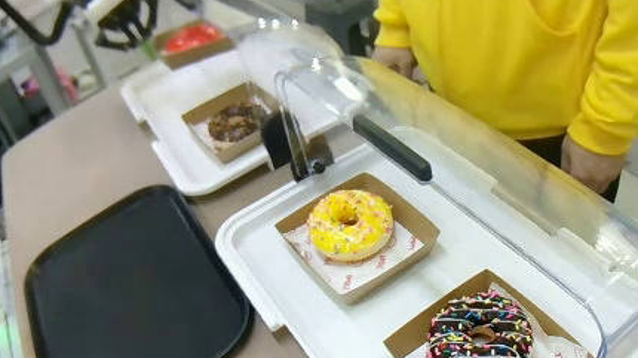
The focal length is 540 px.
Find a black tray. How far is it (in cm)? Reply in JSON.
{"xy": [135, 303], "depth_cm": 59.2}
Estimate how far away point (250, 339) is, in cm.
54.0
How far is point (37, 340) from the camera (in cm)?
56.5
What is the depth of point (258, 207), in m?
0.636
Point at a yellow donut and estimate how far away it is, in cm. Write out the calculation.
Location: (350, 225)
Edges: (307, 225), (392, 225)
Apparent size = 392 - 307 = 85 px
Actual size ≈ 9.3 cm
Distance = focal length · actual size / apparent size = 540 · 9.3 / 85 = 59.1 cm
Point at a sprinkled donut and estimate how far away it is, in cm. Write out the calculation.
Location: (481, 336)
Edges: (429, 346), (531, 334)
Apparent size = √((531 - 429)² + (346 - 334)²) = 103 px
Actual size ≈ 9.0 cm
Distance = focal length · actual size / apparent size = 540 · 9.0 / 103 = 47.2 cm
